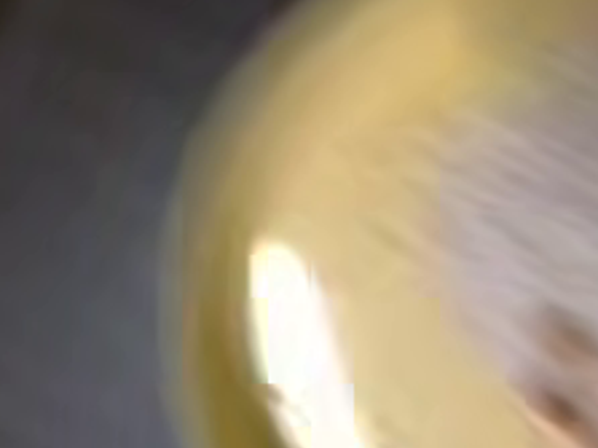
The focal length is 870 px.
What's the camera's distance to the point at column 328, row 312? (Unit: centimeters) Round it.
21
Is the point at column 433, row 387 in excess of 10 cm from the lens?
yes
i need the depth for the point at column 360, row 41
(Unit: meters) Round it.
0.19
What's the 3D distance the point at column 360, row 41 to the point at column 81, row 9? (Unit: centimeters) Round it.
7
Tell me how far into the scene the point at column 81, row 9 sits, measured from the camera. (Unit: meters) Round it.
0.22
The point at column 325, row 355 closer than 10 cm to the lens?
no
